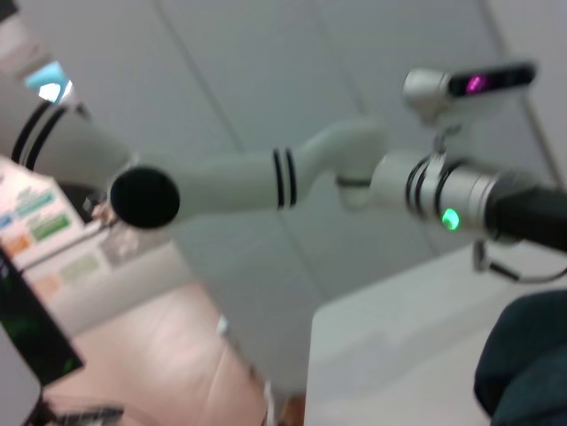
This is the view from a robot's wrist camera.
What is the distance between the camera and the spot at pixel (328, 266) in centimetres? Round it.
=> I'd say 126 centimetres.
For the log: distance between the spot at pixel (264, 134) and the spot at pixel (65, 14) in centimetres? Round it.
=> About 45 centimetres, straight-line.
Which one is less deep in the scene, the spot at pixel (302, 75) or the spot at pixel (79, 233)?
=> Closer: the spot at pixel (302, 75)
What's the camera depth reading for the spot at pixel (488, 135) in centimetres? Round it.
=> Depth: 114 centimetres.
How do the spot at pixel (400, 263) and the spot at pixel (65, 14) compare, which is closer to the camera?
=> That's the spot at pixel (65, 14).
